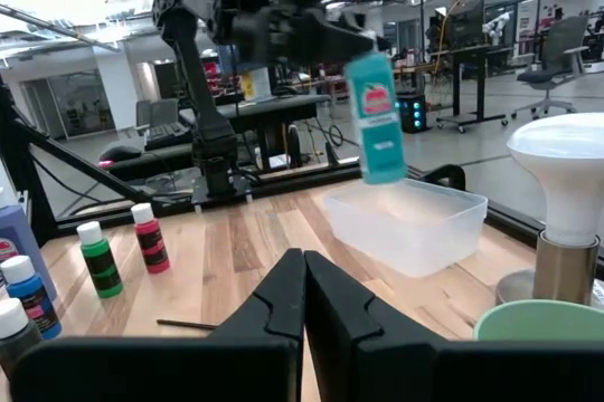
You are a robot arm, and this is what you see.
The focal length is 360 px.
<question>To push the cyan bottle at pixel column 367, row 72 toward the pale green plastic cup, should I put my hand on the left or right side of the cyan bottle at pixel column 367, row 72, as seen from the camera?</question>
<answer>left</answer>
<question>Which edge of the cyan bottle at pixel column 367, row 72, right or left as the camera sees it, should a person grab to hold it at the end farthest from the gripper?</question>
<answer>right</answer>
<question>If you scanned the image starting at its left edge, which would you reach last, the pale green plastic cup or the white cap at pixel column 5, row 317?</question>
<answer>the pale green plastic cup</answer>
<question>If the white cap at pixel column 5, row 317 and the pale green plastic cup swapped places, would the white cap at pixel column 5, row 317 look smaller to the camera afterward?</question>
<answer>no</answer>
